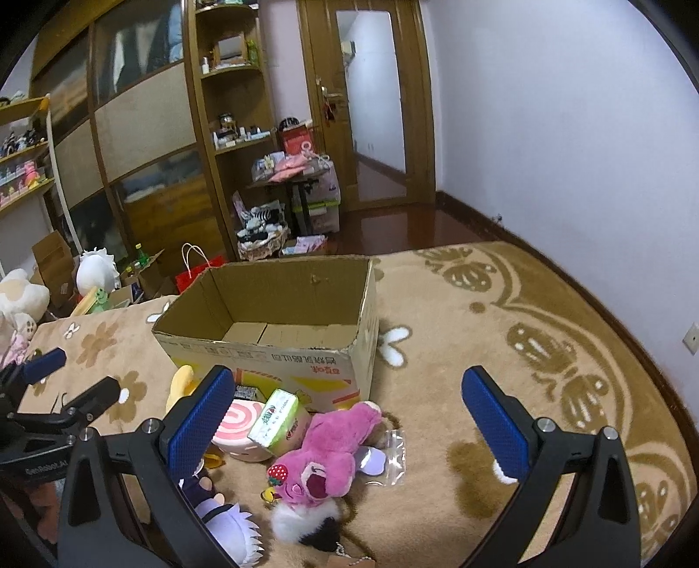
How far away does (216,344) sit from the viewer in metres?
0.227

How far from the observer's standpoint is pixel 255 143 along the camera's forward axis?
1.177 meters

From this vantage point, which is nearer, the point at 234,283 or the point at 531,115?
the point at 234,283

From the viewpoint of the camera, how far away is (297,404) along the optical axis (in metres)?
0.210

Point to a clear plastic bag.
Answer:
[395, 454]

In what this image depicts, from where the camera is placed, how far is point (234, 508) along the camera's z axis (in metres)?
0.166

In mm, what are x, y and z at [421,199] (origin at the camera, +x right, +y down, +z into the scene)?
(600, -744, 2084)

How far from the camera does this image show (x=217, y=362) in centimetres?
24.7

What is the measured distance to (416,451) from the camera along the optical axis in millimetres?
219

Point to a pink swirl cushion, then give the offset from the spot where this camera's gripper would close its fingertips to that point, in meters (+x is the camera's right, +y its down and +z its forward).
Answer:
(237,431), offset (-0.103, 0.094, 0.080)

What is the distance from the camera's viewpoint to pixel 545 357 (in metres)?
0.269

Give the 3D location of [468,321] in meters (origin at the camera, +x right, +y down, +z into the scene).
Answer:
(0.163, 0.043, 0.339)

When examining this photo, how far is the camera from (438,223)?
5.867 feet

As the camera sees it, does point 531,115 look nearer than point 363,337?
No

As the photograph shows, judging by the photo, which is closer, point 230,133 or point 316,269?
point 316,269

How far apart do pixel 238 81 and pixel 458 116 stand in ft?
4.665

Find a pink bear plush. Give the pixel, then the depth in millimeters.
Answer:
(325, 457), 180 millimeters

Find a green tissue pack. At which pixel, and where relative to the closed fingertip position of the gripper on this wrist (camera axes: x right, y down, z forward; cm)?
(279, 419), offset (-5.7, 6.8, 6.7)

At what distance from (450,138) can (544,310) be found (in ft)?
5.926

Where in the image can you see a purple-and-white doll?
[227,524]

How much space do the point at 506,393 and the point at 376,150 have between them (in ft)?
6.475

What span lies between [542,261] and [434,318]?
46.38 inches
